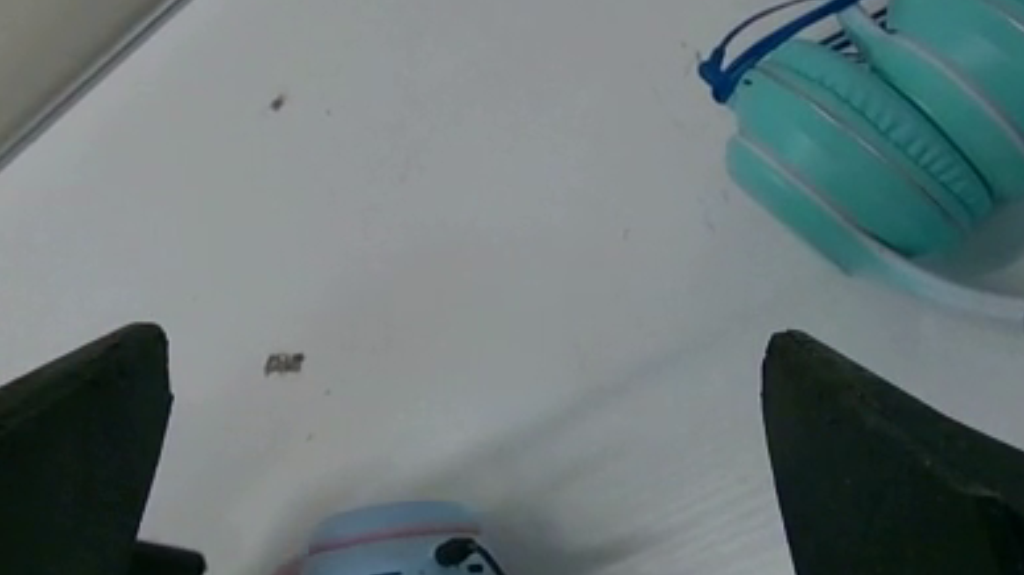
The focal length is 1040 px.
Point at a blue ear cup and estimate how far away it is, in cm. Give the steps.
Pixel: (851, 149)
Opposite edges: (744, 78), (949, 245)
Apparent size = √((949 - 744)² + (245 - 78)²) = 264 px
Actual size ≈ 8.4 cm
Distance = focal length · actual size / apparent size = 1040 · 8.4 / 264 = 33.1 cm
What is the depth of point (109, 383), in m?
0.13
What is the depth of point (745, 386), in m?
0.39
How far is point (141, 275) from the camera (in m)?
0.65
